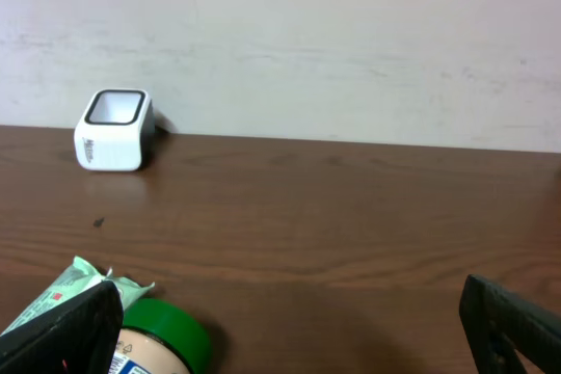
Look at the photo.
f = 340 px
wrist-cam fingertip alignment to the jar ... left: 7 centimetres and down: 9 centimetres
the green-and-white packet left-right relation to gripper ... left
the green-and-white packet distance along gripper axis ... 15 centimetres
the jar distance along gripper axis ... 7 centimetres
